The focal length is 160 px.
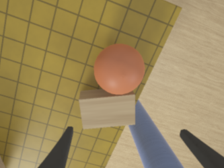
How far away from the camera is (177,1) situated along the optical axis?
1.10 meters

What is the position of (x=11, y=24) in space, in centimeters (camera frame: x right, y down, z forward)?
(-14.1, -8.3, 20.8)

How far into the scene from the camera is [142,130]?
0.50m

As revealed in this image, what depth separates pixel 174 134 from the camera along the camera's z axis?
1447mm

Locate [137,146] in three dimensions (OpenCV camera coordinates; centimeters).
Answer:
(7.4, 19.0, 48.0)

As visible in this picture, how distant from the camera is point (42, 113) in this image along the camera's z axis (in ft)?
0.84

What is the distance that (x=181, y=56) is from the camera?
1225mm

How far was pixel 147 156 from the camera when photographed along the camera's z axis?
417mm

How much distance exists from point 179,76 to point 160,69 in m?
0.16

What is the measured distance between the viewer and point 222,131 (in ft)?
4.90

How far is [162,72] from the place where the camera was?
124.7 cm
